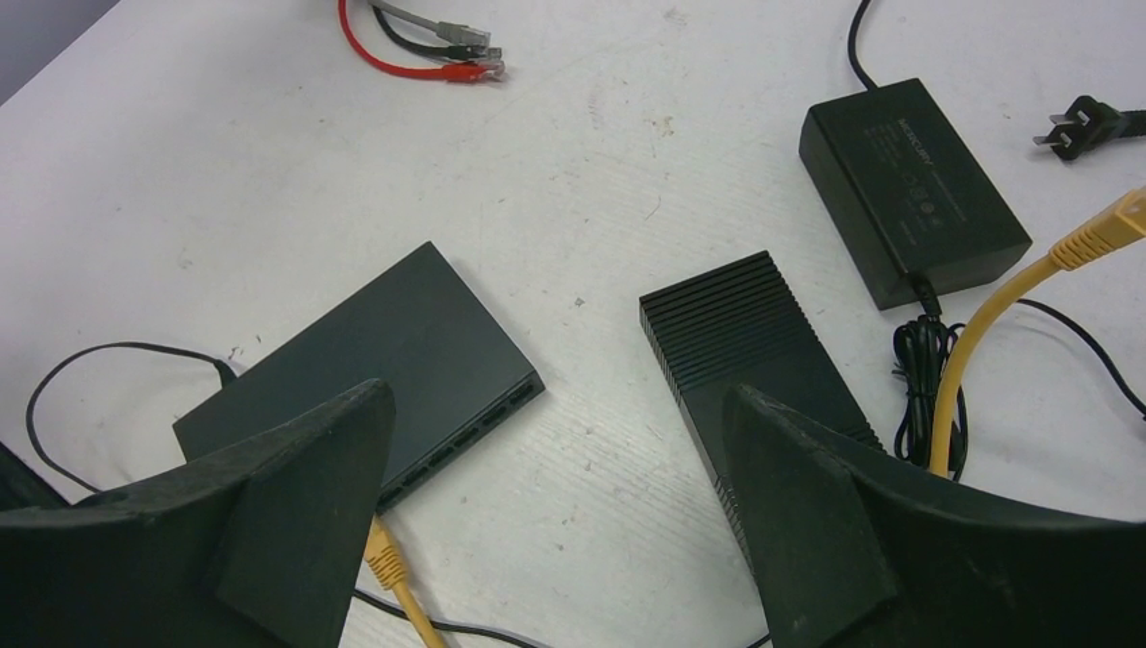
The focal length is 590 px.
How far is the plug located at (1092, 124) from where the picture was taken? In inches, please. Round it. Approximately 11 in
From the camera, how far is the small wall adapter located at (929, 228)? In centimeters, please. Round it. Approximately 26 cm
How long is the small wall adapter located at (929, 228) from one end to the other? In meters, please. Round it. Approximately 0.11 m
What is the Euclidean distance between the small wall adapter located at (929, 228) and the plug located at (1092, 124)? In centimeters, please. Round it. Approximately 11 cm
